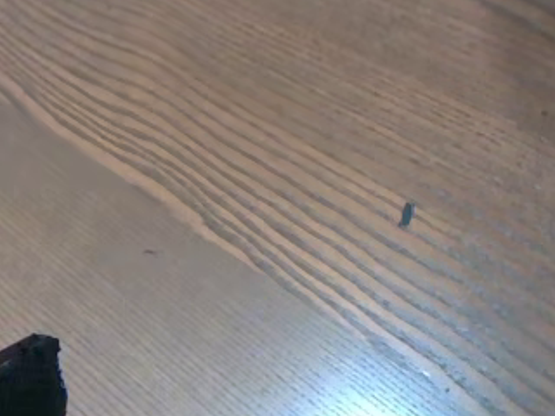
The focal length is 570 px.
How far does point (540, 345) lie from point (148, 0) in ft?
1.09

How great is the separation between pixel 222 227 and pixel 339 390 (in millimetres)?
119

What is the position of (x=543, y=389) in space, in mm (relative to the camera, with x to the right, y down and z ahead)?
(136, 93, 283)

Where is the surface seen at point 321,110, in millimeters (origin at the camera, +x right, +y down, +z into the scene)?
(27, -60, 339)

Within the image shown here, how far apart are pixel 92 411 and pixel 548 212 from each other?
1.011 feet

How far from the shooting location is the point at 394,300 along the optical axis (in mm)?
315

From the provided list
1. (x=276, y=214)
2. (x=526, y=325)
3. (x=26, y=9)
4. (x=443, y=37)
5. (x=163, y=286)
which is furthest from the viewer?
(x=26, y=9)

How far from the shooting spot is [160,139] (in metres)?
0.38

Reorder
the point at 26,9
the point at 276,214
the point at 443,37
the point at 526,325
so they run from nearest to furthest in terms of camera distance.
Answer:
the point at 526,325 → the point at 443,37 → the point at 276,214 → the point at 26,9

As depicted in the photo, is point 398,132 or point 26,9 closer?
point 398,132

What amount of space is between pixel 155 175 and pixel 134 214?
2.9cm

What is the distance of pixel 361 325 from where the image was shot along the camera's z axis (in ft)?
1.05

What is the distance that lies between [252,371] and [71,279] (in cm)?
14.5

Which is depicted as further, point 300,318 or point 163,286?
point 163,286

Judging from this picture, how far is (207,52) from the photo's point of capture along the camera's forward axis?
1.223ft

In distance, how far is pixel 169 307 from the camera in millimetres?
369

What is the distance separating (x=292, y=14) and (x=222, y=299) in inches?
7.22

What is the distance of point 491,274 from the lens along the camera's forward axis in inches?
11.64

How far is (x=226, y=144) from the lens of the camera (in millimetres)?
362

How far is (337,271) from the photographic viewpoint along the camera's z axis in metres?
0.33

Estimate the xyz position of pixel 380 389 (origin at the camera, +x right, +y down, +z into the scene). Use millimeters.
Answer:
(58, 100, 315)

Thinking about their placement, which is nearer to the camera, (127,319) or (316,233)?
(316,233)

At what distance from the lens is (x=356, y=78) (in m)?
0.33
